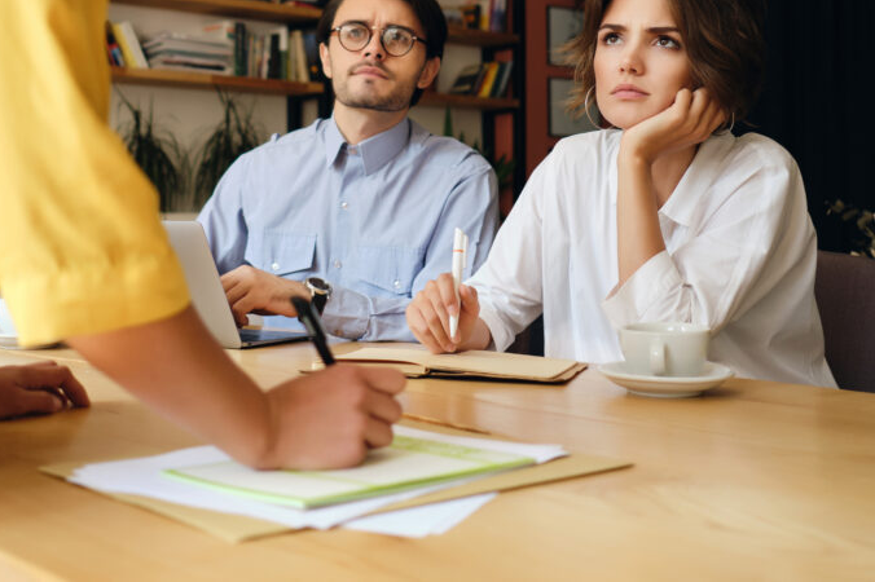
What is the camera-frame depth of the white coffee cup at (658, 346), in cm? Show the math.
Edges: (620, 347), (708, 352)
Physical span across the line of sight ~ 9.4 cm
Span in pixels = sqrt((708 - 620)**2 + (352 - 347)**2) = 88 px
Focal length ~ 1290 px
Distance = focal length * physical span / span in pixels = 1290 * 9.4 / 88 = 137.8 cm
